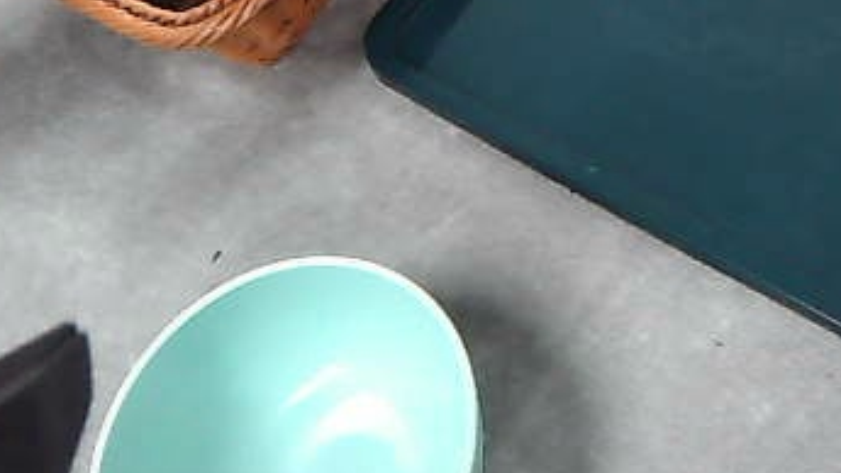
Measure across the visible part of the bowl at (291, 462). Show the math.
Physical size ≈ 11.7 cm
Edge pixels: (91, 466), (481, 466)
Size in the image = 481 - 91 = 390 px
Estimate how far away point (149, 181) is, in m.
0.467
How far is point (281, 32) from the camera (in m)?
0.472
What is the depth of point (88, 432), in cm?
40.5
